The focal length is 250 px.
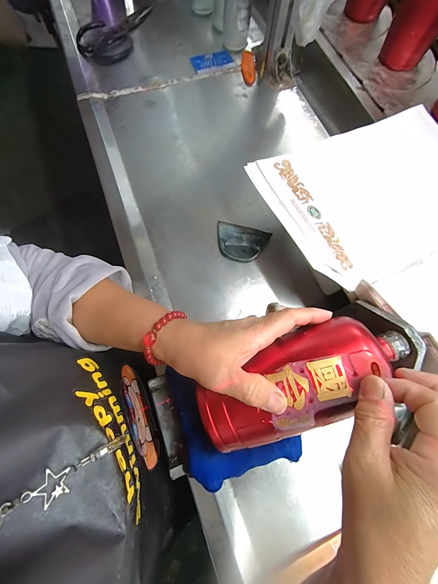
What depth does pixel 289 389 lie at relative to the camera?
0.649 feet

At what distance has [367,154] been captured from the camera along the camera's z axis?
1.200 feet

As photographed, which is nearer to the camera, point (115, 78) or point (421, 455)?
point (421, 455)

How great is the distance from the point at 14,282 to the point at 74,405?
13.8 cm

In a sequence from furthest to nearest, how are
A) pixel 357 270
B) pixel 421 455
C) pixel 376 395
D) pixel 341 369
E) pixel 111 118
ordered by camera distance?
pixel 111 118 → pixel 357 270 → pixel 341 369 → pixel 376 395 → pixel 421 455

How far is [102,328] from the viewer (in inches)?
9.90

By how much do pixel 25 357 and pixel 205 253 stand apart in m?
0.25

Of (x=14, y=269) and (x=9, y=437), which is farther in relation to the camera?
(x=14, y=269)

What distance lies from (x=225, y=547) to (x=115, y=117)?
653 millimetres

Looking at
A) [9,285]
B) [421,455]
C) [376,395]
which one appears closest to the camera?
[421,455]

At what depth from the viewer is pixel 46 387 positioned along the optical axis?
18.9cm

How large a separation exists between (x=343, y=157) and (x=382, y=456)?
1.216ft

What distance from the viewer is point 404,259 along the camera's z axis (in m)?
0.33

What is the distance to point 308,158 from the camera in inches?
13.78

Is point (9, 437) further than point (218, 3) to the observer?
No

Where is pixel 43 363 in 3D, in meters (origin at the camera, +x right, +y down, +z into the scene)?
(-0.148, 0.060, 0.208)

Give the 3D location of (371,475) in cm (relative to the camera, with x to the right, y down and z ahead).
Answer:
(9.0, 10.9, 14.6)

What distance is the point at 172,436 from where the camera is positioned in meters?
0.28

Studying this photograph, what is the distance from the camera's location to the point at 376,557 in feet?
0.43

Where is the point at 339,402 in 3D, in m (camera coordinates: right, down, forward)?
(0.093, 0.085, 0.191)

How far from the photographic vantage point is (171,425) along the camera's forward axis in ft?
0.95

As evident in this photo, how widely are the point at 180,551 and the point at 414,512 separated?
1037 millimetres

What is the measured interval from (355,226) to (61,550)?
41.5 centimetres
